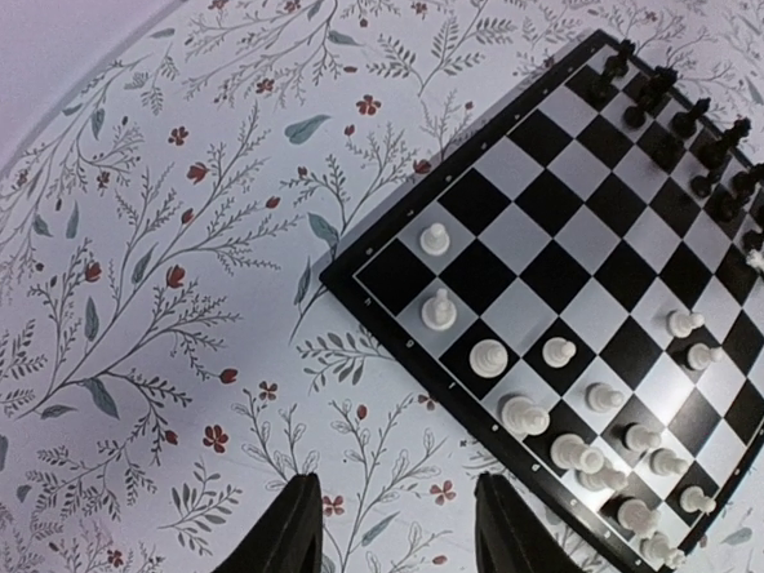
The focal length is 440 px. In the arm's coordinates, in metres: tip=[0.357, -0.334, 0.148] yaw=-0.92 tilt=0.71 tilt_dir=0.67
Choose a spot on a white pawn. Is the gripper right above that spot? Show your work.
White pawn: at (523, 416)
Going straight down, the gripper lands at: (404, 434)
Gap right in the image: about 0.060 m
Gap up in the image: about 0.010 m
Image right, in the arm's axes = (cos(yaw), sin(yaw)) = (cos(-0.92), sin(-0.92)) = (0.606, -0.796)
Image up, in the arm's axes = (-sin(yaw), cos(yaw)) = (0.796, 0.606)
Move = gap right * image right + gap up * image up = 0.060 * (0.606, -0.796) + 0.010 * (0.796, 0.606) = (0.044, -0.042) m
New position = tip + move = (0.357, -0.334) + (0.044, -0.042) = (0.401, -0.376) m
Distance to move = sqrt(0.044^2 + (-0.042)^2) = 0.061 m
Lined up (within 0.02 m)? 0.061 >= 0.02, so no
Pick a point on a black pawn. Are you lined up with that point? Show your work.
Black pawn: at (683, 123)
Going straight down, the gripper lands at: (404, 434)
Gap right in the image: about 0.195 m
Gap up in the image: about 0.191 m
Image right, in the arm's axes = (cos(yaw), sin(yaw)) = (cos(-0.92), sin(-0.92)) = (0.606, -0.796)
Image up, in the arm's axes = (-sin(yaw), cos(yaw)) = (0.796, 0.606)
Move = gap right * image right + gap up * image up = 0.195 * (0.606, -0.796) + 0.191 * (0.796, 0.606) = (0.270, -0.039) m
New position = tip + move = (0.357, -0.334) + (0.270, -0.039) = (0.627, -0.373) m
Distance to move = sqrt(0.270^2 + (-0.039)^2) = 0.273 m
Lined up (within 0.02 m)? 0.273 >= 0.02, so no
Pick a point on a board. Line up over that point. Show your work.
Board: at (583, 239)
Going straight down, the gripper lands at: (404, 434)
Gap right in the image: about 0.105 m
Gap up in the image: about 0.106 m
Image right, in the arm's axes = (cos(yaw), sin(yaw)) = (cos(-0.92), sin(-0.92)) = (0.606, -0.796)
Image up, in the arm's axes = (-sin(yaw), cos(yaw)) = (0.796, 0.606)
Move = gap right * image right + gap up * image up = 0.105 * (0.606, -0.796) + 0.106 * (0.796, 0.606) = (0.148, -0.019) m
New position = tip + move = (0.357, -0.334) + (0.148, -0.019) = (0.505, -0.353) m
Distance to move = sqrt(0.148^2 + (-0.019)^2) = 0.149 m
Lined up already (within 0.02 m)? 0.149 >= 0.02, so no
